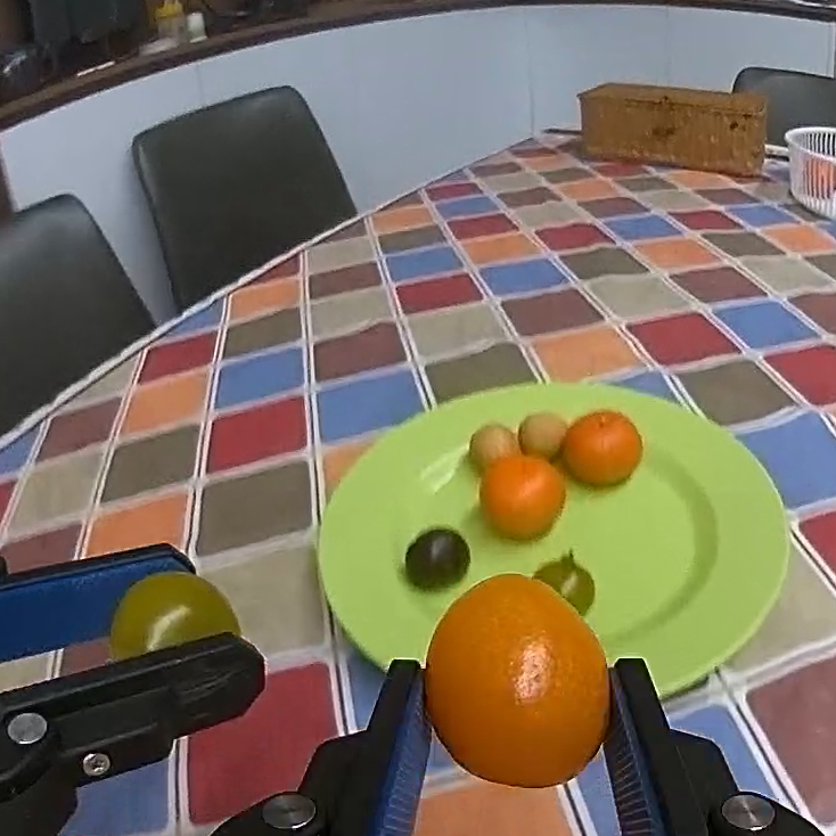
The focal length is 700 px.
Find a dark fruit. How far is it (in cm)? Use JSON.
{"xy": [439, 556], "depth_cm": 31.0}
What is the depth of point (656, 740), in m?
0.092
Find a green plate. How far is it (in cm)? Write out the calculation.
Pixel: (686, 550)
Edge pixels: (326, 508), (788, 554)
Span in the image = sqrt((788 - 326)^2 + (554 - 508)^2) = 464 px
Actual span: about 22.3 cm
Distance = focal length * actual span / span in the image = 700 * 22.3 / 464 = 33.6 cm
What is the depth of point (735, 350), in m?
0.483
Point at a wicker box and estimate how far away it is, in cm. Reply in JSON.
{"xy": [634, 123], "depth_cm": 86.7}
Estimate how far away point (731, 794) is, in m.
0.081
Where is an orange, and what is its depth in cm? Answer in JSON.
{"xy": [515, 669], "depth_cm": 10.7}
